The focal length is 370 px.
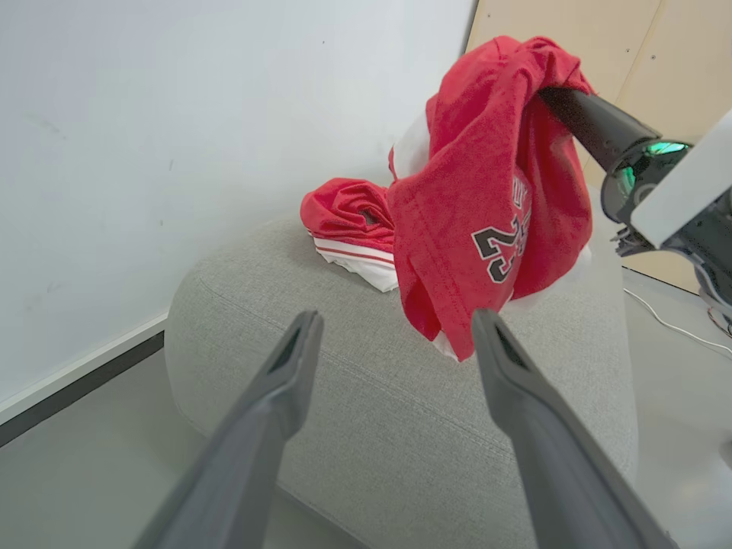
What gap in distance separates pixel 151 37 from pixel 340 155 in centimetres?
56.6

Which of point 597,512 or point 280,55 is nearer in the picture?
point 597,512

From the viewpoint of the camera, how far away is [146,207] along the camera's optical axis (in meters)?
0.620

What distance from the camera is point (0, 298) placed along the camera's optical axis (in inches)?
19.14

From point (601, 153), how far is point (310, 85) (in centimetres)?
77.3

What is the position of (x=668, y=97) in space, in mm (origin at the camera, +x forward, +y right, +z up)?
(1087, 933, 552)

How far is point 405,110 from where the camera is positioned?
127.6 centimetres

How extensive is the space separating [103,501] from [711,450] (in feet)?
3.990

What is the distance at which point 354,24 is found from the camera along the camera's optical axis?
2.871ft

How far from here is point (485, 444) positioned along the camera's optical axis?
31.9cm

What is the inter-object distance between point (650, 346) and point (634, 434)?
38.33 inches

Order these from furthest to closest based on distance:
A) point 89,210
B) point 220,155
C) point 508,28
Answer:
point 508,28
point 220,155
point 89,210

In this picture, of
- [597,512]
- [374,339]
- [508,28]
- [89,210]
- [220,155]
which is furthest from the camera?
[508,28]

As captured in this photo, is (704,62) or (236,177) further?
(704,62)

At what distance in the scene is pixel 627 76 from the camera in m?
1.129

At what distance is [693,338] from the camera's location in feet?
3.859

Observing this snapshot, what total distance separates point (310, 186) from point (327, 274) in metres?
0.607

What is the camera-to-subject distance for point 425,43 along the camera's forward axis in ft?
3.966

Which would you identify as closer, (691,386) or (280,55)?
(280,55)

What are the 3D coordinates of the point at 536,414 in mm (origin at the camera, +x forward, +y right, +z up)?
(69, 33, -27)

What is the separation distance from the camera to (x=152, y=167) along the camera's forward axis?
1.980 feet

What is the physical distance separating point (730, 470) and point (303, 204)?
107.6cm

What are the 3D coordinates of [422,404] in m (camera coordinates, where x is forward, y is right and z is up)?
(0.341, 0.052, -0.122)
